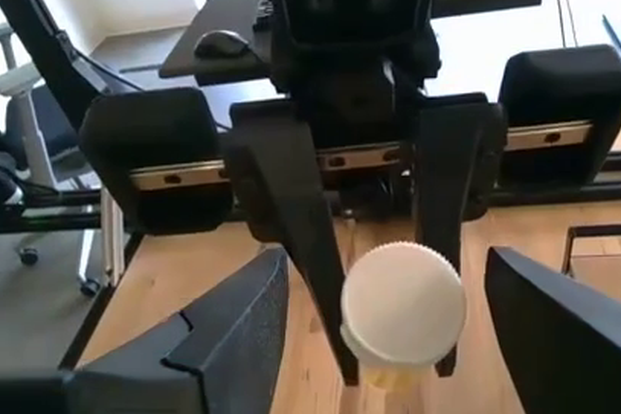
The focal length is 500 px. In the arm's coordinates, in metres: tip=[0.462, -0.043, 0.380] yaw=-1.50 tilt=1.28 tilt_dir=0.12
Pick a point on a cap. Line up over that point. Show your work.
Cap: at (405, 301)
Spot straight below the gripper: (397, 266)
Offset right in the image: about 0.000 m
Offset up in the image: about -0.008 m
Image right, in the arm's axes = (cos(yaw), sin(yaw)) = (cos(-1.50), sin(-1.50)) = (0.071, -0.997)
Image up, in the arm's axes = (-sin(yaw), cos(yaw)) = (0.997, 0.071)
Move = offset right * image right + offset up * image up = 0.000 * (0.071, -0.997) + (-0.008) * (0.997, 0.071) = (-0.008, -0.001) m
Goal = tip + move = (0.462, -0.043) + (-0.008, -0.001) = (0.454, -0.044) m
Distance to move = sqrt((-0.008)^2 + (-0.001)^2) = 0.008 m
Lined up to begin with (within 0.02 m)? 0.008 < 0.02, so yes
